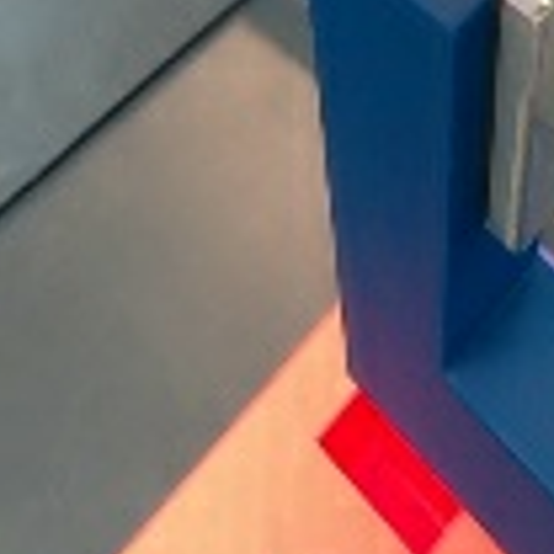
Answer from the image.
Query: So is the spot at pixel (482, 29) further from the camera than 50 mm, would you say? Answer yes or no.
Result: yes
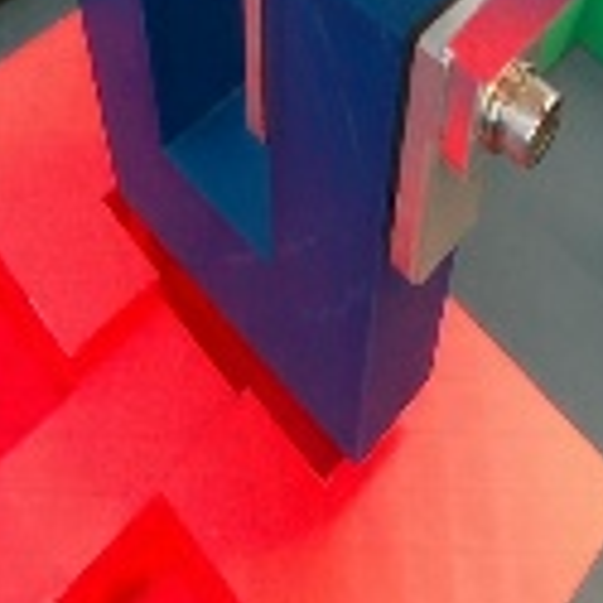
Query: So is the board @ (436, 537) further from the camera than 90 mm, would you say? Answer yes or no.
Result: yes
